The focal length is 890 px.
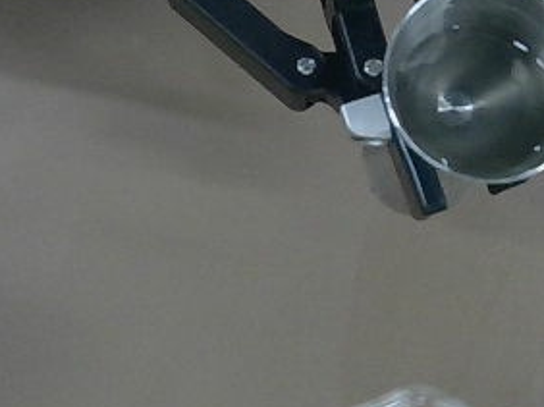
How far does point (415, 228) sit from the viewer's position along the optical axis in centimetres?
41.6

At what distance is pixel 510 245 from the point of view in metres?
0.41

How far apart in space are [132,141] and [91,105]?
0.092 feet

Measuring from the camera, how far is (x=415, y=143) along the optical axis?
207mm

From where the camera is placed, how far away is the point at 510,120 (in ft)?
0.69

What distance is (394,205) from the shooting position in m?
0.28

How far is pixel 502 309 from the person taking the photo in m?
0.40

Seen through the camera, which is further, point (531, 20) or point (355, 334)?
point (355, 334)

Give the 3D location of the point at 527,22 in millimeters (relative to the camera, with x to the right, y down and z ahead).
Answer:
(59, -42, 203)

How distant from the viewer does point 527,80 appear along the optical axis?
0.685ft

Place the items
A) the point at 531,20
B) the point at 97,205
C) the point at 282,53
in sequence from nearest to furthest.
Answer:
1. the point at 531,20
2. the point at 282,53
3. the point at 97,205

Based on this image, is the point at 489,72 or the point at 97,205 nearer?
the point at 489,72

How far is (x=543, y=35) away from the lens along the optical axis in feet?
0.66

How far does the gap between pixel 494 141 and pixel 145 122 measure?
0.25 meters

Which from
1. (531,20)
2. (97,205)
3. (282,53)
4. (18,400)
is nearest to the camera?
(531,20)

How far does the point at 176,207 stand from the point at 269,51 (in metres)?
0.18

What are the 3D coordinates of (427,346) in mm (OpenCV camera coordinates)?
(69, 63, 395)

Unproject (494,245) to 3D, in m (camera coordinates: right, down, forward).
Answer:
(0.104, 0.020, 0.414)

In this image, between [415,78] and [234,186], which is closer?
[415,78]

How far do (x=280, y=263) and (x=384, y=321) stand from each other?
0.05 meters

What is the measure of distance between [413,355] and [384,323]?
1.9cm

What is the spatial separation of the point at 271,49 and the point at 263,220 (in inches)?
7.11

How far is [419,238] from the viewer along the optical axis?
0.41 m
